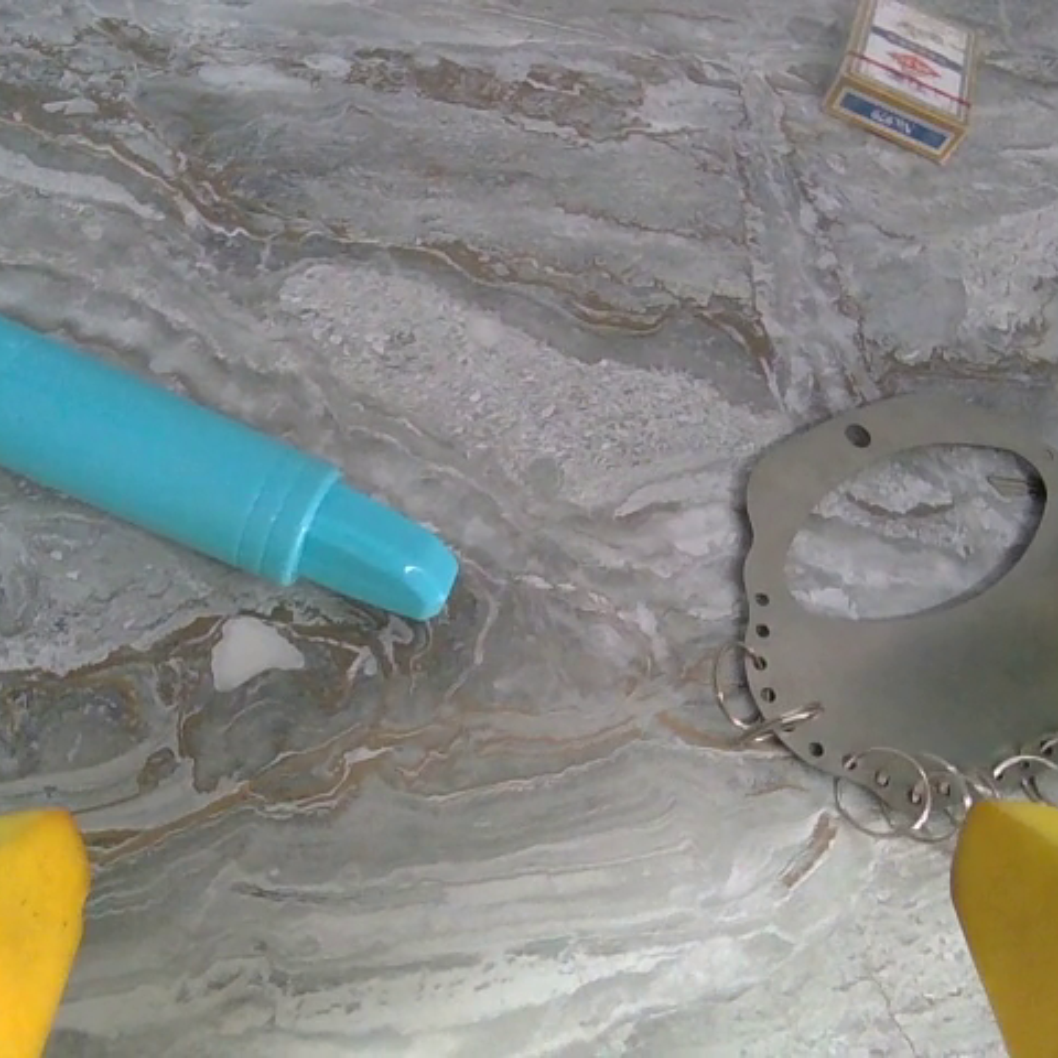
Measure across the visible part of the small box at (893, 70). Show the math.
Actual span ≈ 5.9 cm
Edges: (847, 51), (971, 103)
Span in the image = √((971 − 847)² + (103 − 51)²) = 134 px
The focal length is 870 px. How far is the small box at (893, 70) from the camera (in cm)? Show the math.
Distance = focal length × actual span ÷ span in the image = 870 × 5.9 ÷ 134 = 38.3 cm
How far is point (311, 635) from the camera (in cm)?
21.7
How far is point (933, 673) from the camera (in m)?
0.251
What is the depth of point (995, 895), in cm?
8.7
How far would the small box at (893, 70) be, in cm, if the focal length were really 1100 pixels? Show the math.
Distance = focal length × actual span ÷ span in the image = 1100 × 5.9 ÷ 134 = 48.4 cm
